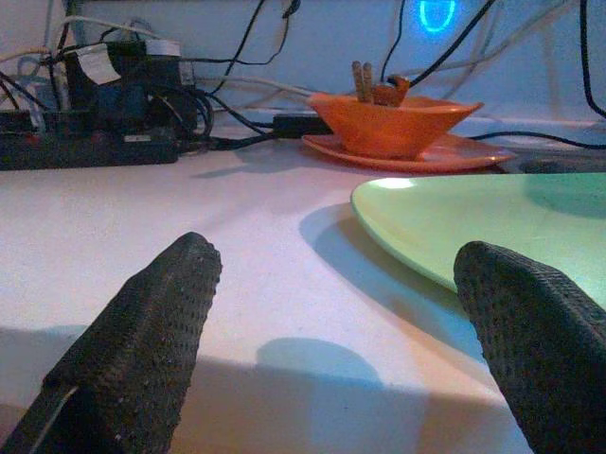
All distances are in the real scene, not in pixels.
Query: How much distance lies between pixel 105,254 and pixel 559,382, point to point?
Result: Roughly 0.214 metres
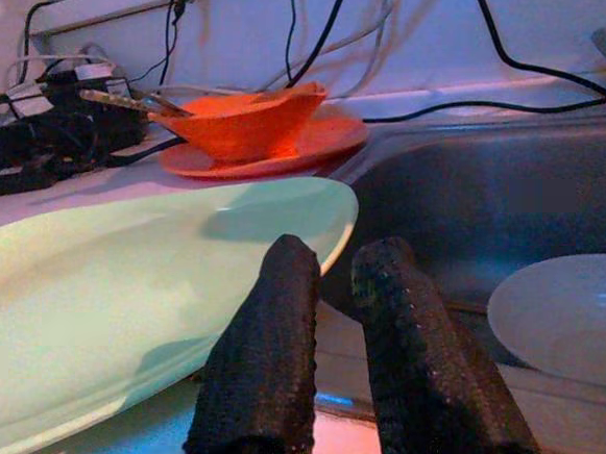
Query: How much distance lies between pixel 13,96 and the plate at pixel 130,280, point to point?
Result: Roughly 0.592 metres
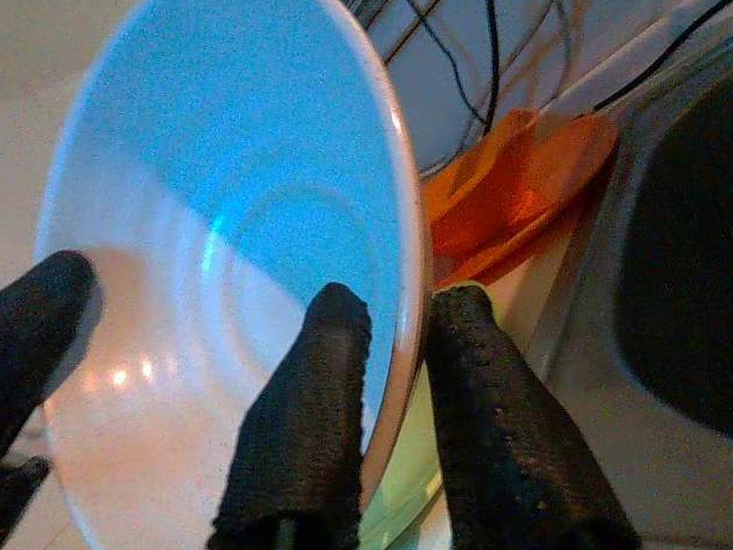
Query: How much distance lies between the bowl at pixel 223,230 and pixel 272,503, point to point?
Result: Roughly 0.147 metres
